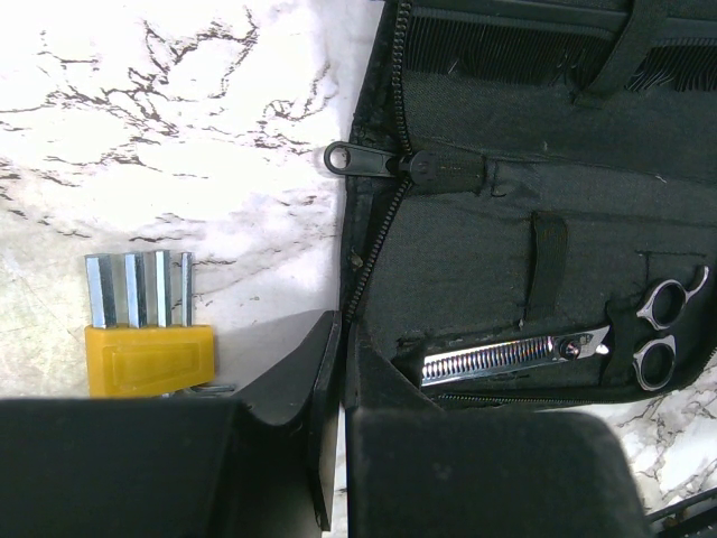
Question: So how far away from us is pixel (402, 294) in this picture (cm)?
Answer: About 15.6 centimeters.

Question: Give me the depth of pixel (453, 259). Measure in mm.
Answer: Around 161 millimeters.

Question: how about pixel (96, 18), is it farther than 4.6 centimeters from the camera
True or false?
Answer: True

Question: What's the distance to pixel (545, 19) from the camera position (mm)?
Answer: Maybe 133 millimeters.

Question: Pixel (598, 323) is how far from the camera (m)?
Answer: Somewhere near 0.194 meters.

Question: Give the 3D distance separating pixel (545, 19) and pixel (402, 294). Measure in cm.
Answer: 9.7 centimeters

